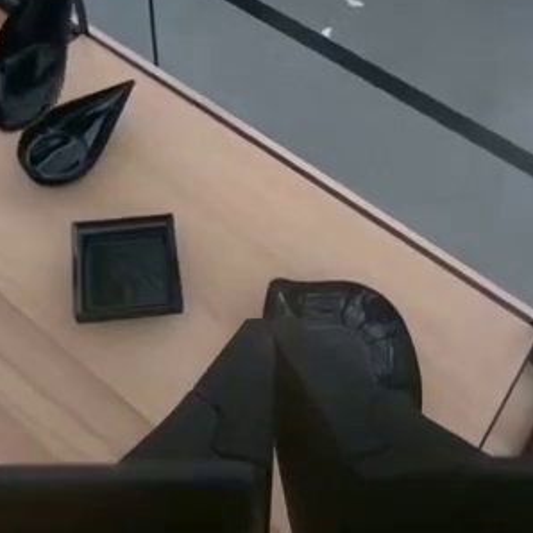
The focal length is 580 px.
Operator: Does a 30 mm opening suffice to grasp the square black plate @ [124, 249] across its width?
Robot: no
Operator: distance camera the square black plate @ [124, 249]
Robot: 360 mm from the camera.
